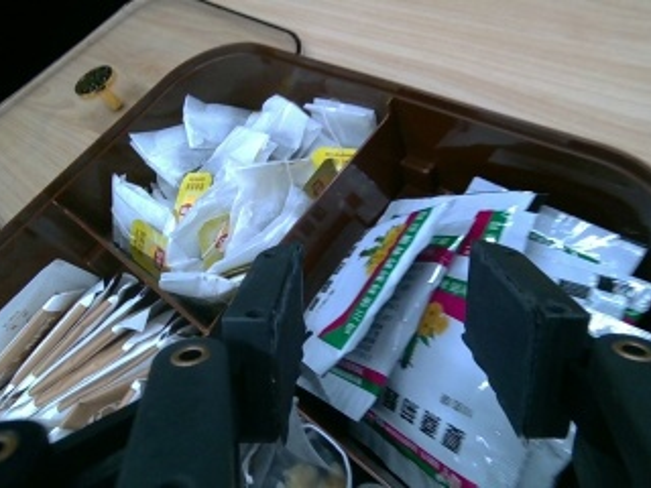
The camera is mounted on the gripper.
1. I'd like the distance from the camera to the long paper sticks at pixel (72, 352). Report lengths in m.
approx. 0.193 meters
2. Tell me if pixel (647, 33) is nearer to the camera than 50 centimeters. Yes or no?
yes
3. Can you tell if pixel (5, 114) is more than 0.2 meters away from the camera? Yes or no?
yes
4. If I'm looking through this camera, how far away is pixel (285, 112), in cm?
approx. 22.4 centimeters
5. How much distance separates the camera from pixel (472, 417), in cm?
approx. 13.1 centimeters
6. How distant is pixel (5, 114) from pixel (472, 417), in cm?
approx. 46.8 centimeters
